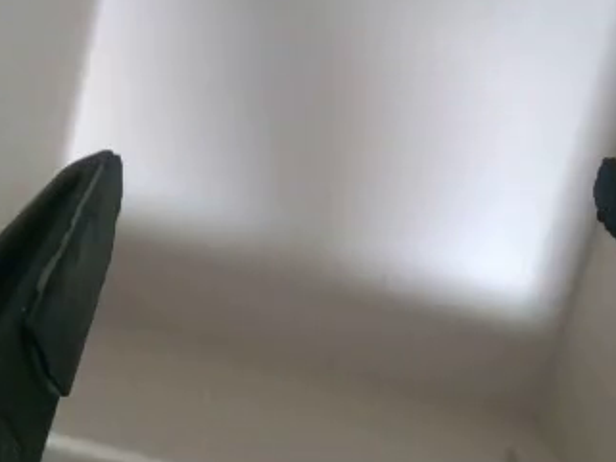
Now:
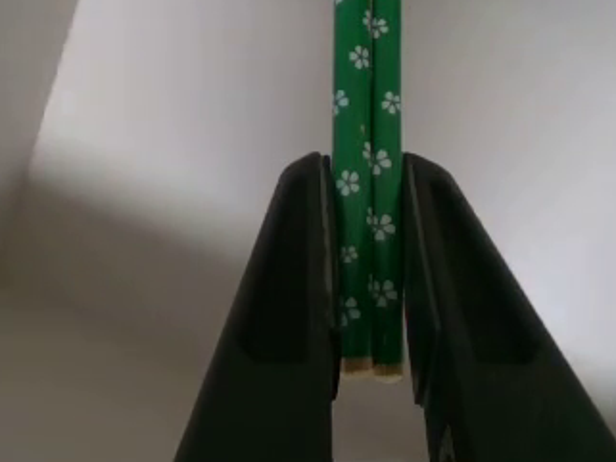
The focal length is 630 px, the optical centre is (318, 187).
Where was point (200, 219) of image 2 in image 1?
[191, 224]
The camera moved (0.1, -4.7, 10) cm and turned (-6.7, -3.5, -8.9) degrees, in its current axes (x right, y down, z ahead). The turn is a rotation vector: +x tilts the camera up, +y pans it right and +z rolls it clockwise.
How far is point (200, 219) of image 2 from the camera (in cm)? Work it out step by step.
In image 1: (191, 224)
Lens distortion: small
With the camera's turn undone = (191, 224) rotated by (6.7, 3.5, 8.9) degrees = (232, 134)
Shift in y = 134 - 219 = -85 px
Pixels from centre = 134 - 187 = -53 px
Depth = (focal length · move down - pixels from centre · move ahead) / shift = (630 · (-4.7) - (-53) · 10) / (-85) = (-2961 - (-530)) / (-85) = -2431 / (-85) = 28.6 cm
